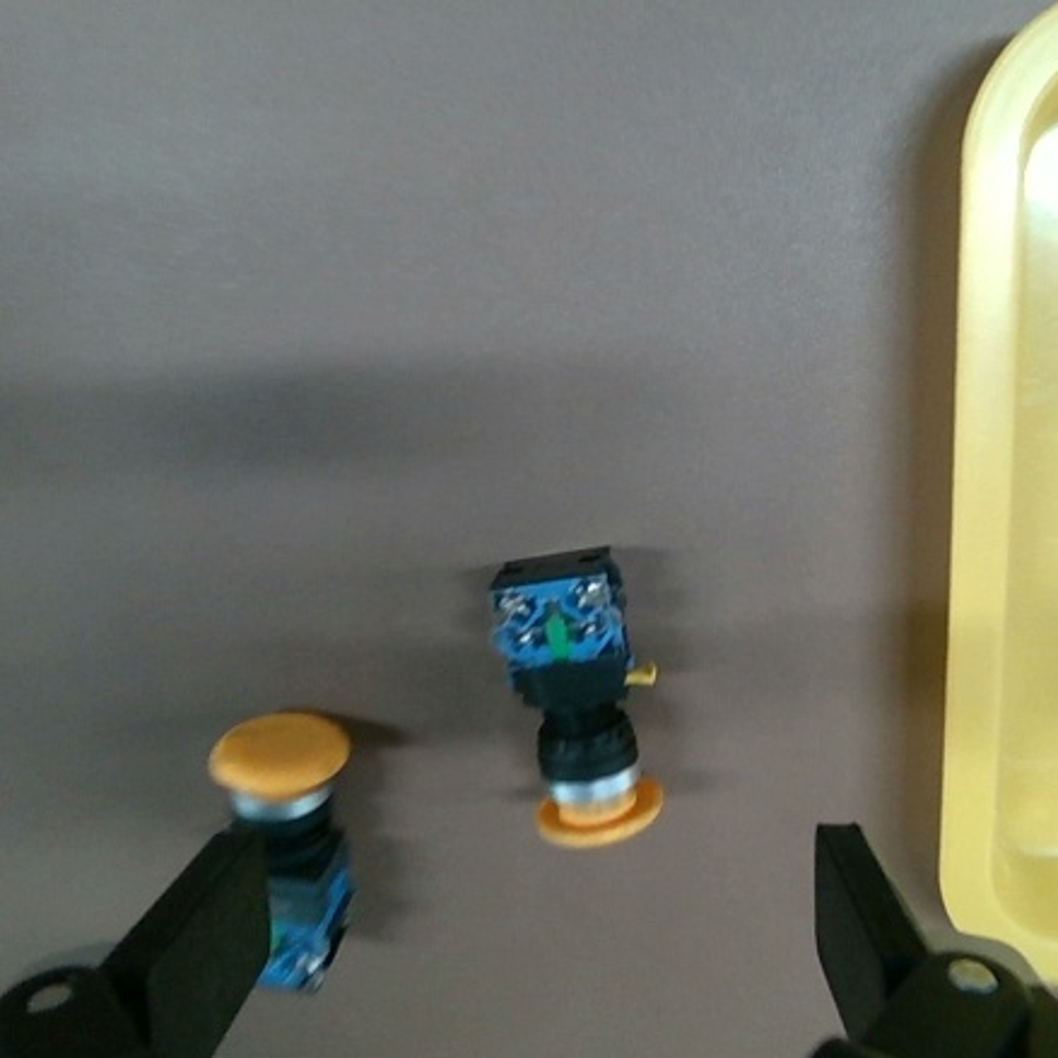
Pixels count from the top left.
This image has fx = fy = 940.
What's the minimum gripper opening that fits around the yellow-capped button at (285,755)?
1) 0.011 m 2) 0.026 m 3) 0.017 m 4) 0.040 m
4) 0.040 m
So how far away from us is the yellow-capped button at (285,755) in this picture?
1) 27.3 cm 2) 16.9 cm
1) 27.3 cm
